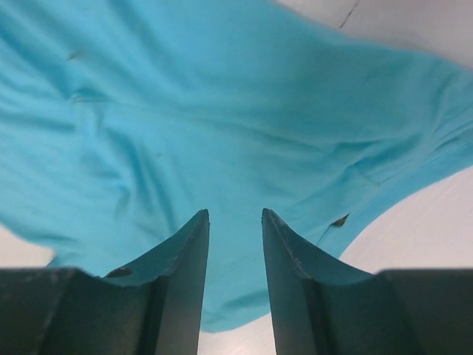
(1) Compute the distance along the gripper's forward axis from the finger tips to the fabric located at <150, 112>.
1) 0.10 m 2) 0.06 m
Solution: 1)
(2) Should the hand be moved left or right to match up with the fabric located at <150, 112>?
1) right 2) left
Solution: 2)
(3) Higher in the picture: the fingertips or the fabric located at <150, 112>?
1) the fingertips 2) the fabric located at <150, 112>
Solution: 2)
